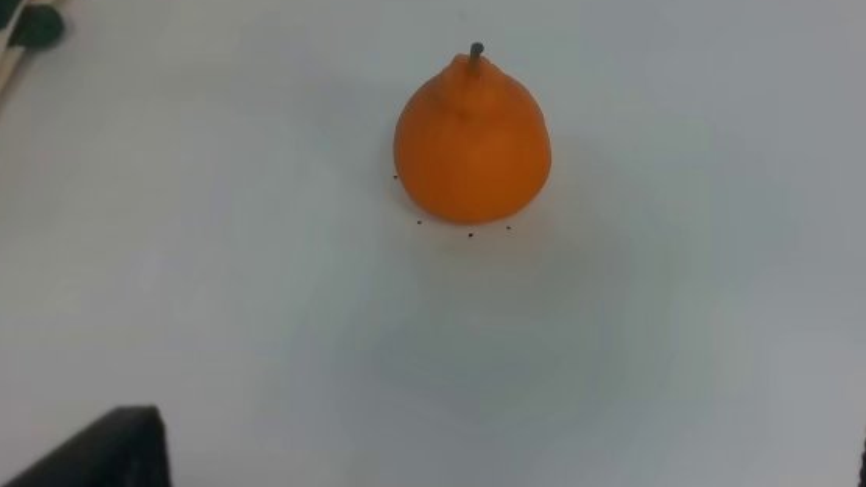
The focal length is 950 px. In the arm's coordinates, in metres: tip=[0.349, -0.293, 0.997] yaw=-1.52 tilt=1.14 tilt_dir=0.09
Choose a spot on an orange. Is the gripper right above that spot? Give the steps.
Orange: at (472, 143)
Going straight down, the gripper lands: below the image
Gap right in the image ≈ -0.011 m
Gap up in the image ≈ 0.269 m
Image right, in the arm's axes = (cos(yaw), sin(yaw)) = (cos(-1.52), sin(-1.52)) = (0.051, -0.999)
Image up, in the arm's axes = (-sin(yaw), cos(yaw)) = (0.999, 0.051)
Move = gap right * image right + gap up * image up = -0.011 * (0.051, -0.999) + 0.269 * (0.999, 0.051) = (0.268, 0.025) m
Target = tip + move = (0.349, -0.293) + (0.268, 0.025) = (0.617, -0.268) m
Length of the move = sqrt(0.268^2 + 0.025^2) = 0.269 m
Lined up (within 0.02 m)? 0.269 >= 0.02, so no
